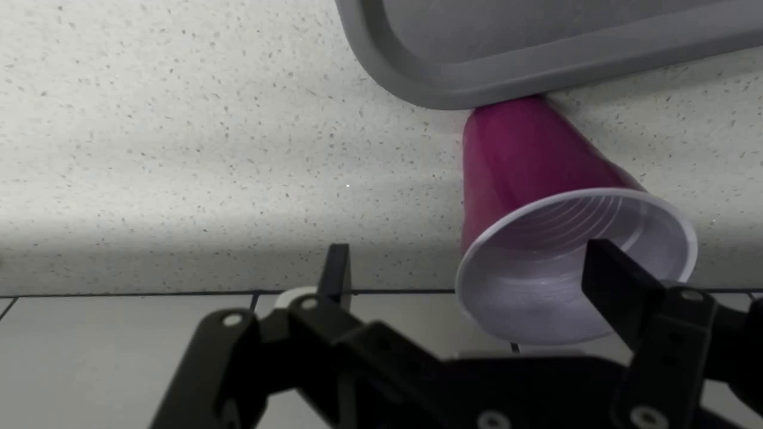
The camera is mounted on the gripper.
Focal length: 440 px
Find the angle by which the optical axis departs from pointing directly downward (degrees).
~40 deg.
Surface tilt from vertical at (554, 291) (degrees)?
~28 deg.
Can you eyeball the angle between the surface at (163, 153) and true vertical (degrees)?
~90 deg.
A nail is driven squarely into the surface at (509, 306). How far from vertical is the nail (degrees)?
~72 deg.
